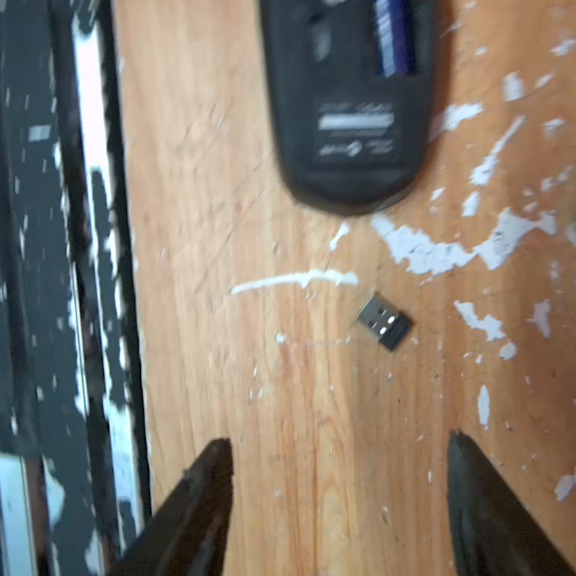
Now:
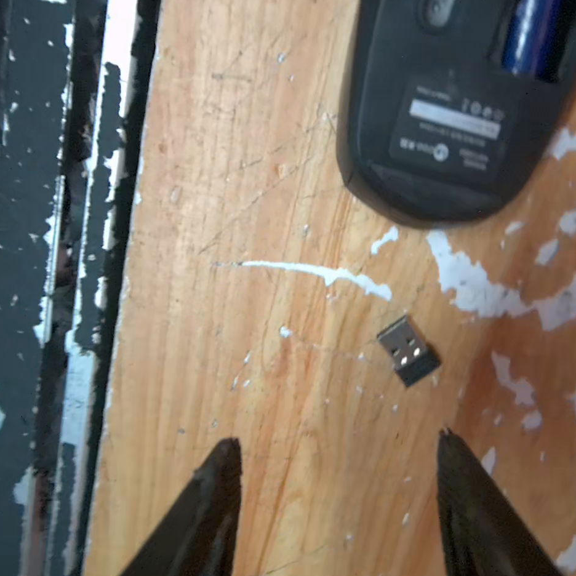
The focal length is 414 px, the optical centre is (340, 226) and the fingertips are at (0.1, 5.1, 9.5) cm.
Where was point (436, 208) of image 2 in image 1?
[366, 192]
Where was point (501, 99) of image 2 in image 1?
[385, 96]
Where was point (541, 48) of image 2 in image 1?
[401, 53]
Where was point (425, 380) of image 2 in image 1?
[407, 343]
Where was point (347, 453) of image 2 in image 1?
[361, 430]
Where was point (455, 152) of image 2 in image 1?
[364, 145]
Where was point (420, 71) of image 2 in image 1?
[319, 96]
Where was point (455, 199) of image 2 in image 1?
[377, 179]
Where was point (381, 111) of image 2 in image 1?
[301, 133]
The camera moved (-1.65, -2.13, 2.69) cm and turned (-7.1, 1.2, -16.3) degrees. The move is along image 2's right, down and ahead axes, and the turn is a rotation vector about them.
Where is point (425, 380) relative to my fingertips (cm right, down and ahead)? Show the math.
Match in image 1: (407, 343)
Lens distortion: small
Corrected for the turn = (407, 343) rotated by (7.1, -1.2, 16.3) degrees = (369, 302)
Disparity in y = 302 - 380 = -78 px
Pixels from centre = 302 - 226 = 76 px
Depth = (focal length × move down - pixels from centre × move ahead) / disparity = (414 × (-2.13) - 76 × 2.69) / (-78) = (-881.82 - 204.44) / (-78) = -1086.26 / (-78) = 13.9 cm
Right of the camera ≈ 2.9 cm
Down from the camera ≈ 4.9 cm
From the fingertips = (right, down, depth) - fingertips = (2.9, 4.9, 13.9) - (0.1, 5.1, 9.5) = (2.8, -0.2, 4.4) cm
Between the fingers? no
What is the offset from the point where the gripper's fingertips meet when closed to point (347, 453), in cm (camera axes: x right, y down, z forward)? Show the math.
Match in image 1: (361, 430)
Lens distortion: small
Corrected for the turn = (361, 430) rotated by (7.1, -1.2, 16.3) degrees = (303, 367)
Disparity in y = 367 - 453 = -86 px
Pixels from centre = 367 - 226 = 141 px
Depth = (focal length × move down - pixels from centre × move ahead) / disparity = (414 × (-2.13) - 141 × 2.69) / (-86) = (-881.82 - 379.29) / (-86) = -1261.11 / (-86) = 14.7 cm
Right of the camera ≈ 0.2 cm
Down from the camera ≈ 7.5 cm
From the fingertips = (right, down, depth) - fingertips = (0.2, 7.5, 14.7) - (0.1, 5.1, 9.5) = (0.1, 2.4, 5.2) cm
Between the fingers? no
